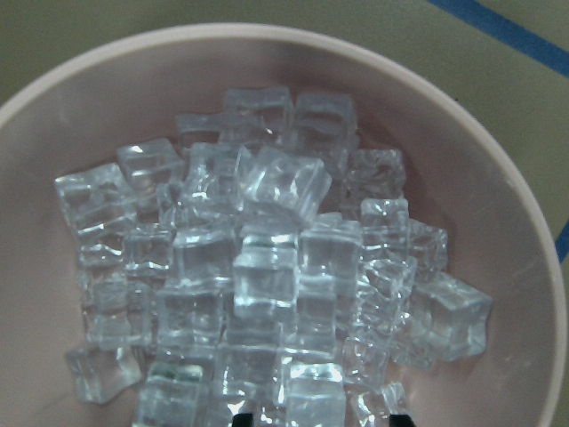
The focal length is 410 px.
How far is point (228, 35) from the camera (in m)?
0.106
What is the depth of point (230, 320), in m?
0.165
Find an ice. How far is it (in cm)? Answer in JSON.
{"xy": [103, 373], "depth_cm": 18.1}
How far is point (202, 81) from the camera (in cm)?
13.6
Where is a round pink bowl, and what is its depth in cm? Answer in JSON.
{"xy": [117, 95], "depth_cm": 12.8}
